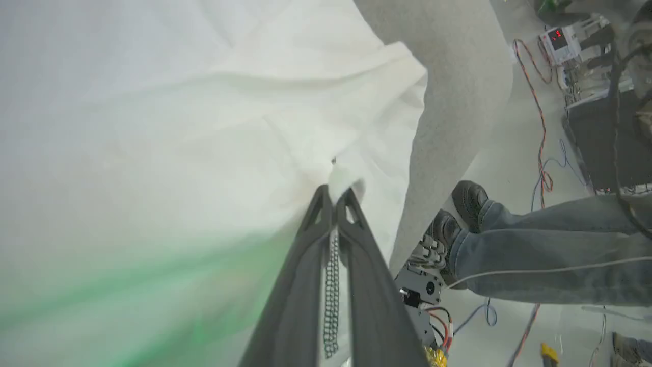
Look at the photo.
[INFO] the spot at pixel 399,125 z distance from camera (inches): 7.1
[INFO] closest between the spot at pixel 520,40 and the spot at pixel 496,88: spot at pixel 496,88
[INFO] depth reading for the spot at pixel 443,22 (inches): 9.8
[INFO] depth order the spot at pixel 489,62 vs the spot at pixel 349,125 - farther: spot at pixel 489,62
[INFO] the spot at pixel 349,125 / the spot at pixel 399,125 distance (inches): 1.7
